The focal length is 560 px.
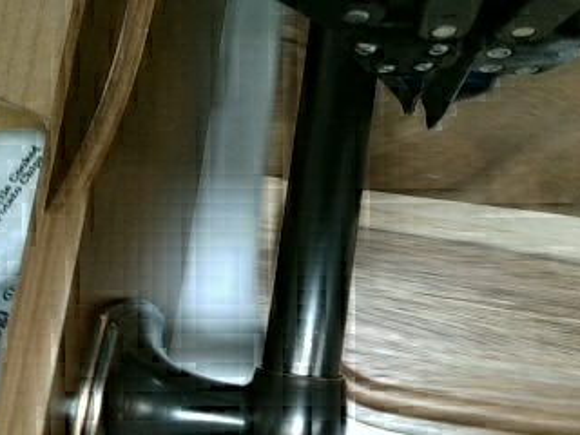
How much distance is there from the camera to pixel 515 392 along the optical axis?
0.681 ft

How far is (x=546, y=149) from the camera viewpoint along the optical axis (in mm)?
219

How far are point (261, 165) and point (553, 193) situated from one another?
116 mm

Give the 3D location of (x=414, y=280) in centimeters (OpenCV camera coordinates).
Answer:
(4.8, 2.4, 21.6)

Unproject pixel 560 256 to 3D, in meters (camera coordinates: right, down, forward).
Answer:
(0.105, 0.015, 0.213)

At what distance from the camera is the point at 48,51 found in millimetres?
239

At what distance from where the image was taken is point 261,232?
8.93 inches

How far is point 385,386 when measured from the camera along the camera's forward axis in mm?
211

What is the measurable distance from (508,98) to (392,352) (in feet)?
0.366

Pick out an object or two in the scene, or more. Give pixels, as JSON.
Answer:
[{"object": "dark metal handle bar", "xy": [310, 227]}]

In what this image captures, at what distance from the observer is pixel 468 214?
218 mm

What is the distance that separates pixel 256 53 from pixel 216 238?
0.079 meters

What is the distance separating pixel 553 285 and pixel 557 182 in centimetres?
4.1

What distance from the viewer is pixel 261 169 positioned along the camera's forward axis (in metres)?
0.229

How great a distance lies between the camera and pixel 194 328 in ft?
0.738
